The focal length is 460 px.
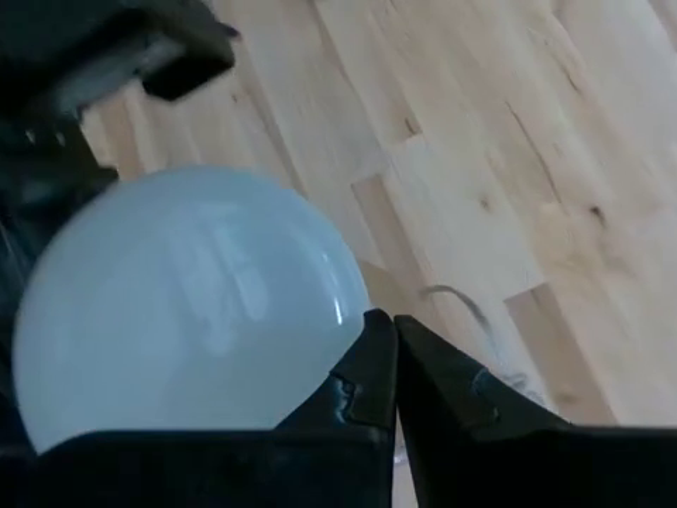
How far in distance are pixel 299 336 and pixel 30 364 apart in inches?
2.60

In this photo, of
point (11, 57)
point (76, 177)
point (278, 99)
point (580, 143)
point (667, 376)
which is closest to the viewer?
point (11, 57)

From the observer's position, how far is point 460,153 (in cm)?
43.8

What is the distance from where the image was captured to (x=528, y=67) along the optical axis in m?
0.446

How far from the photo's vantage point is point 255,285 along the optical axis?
0.379 ft

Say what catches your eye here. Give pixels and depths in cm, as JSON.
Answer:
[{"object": "lightbulb", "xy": [189, 297], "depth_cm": 11.6}]

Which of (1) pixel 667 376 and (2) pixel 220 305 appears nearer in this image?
(2) pixel 220 305

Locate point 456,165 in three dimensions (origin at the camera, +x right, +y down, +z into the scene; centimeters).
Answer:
(11.4, -8.5, 43.6)

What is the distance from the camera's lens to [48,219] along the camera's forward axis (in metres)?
0.143

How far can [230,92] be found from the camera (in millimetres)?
480

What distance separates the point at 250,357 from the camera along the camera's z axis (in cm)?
11.2

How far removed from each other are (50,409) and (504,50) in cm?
48.0

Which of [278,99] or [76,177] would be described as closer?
[76,177]

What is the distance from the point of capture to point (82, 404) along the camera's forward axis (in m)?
0.112

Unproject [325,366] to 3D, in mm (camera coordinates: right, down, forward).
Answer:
(-3, 27, 111)

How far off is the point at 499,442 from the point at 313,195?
40.7 cm

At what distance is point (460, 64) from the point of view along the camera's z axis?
455 mm

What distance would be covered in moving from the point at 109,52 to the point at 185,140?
1.279ft
